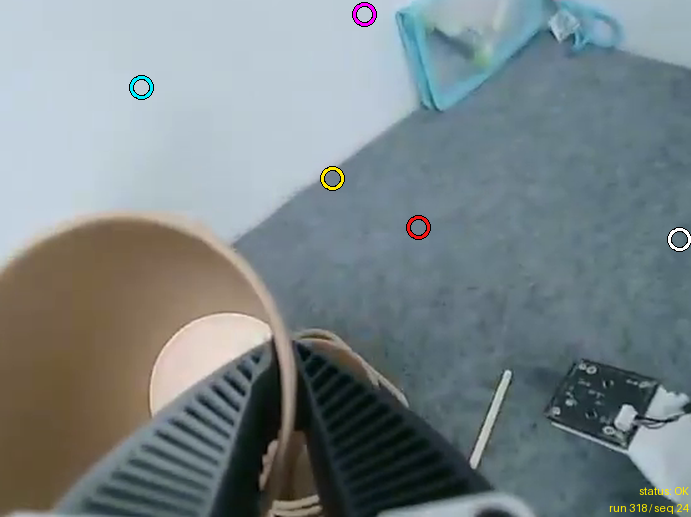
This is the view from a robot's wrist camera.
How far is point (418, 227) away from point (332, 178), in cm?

Around 10.9 centimeters, point to point.

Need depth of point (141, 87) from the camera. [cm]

I'd estimate 44.6 centimeters.

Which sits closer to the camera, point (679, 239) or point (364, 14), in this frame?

Point (679, 239) is in front.

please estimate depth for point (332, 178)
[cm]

I'd say 55.0 centimeters.

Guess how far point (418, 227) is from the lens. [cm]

About 49.1 centimeters.

